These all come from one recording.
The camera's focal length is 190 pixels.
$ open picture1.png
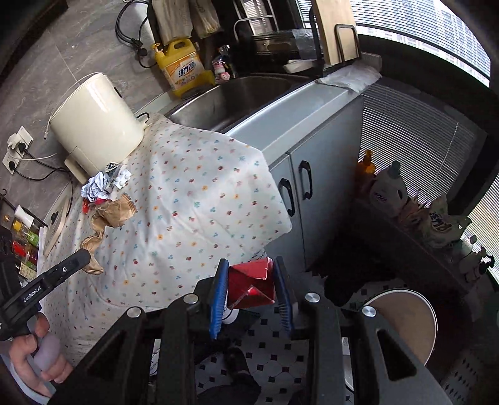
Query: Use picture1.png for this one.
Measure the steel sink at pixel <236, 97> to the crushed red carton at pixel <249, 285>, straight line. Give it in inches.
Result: Straight line: 25.0in.
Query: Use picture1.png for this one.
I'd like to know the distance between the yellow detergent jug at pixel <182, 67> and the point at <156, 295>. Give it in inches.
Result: About 27.0in, straight-line.
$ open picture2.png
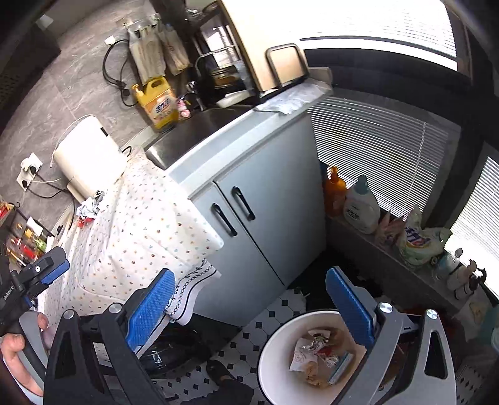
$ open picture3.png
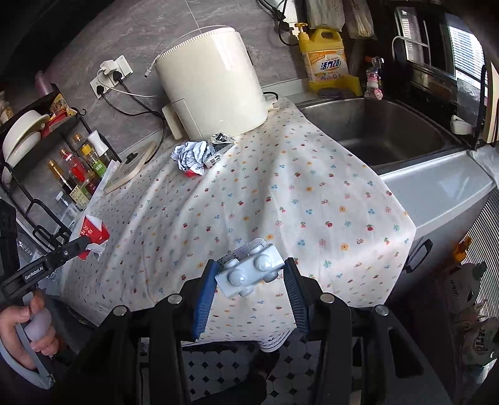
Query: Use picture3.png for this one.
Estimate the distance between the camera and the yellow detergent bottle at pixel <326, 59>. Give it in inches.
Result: It's roughly 15.7in from the lens.
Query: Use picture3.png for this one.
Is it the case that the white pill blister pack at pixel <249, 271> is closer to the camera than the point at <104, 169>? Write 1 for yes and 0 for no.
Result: 1
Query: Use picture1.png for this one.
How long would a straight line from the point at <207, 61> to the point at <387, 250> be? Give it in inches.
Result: roughly 46.4in
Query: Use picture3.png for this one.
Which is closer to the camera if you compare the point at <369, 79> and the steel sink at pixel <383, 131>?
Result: The point at <369, 79> is nearer the lens.
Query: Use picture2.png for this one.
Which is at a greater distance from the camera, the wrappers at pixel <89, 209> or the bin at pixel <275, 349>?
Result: My answer is the wrappers.
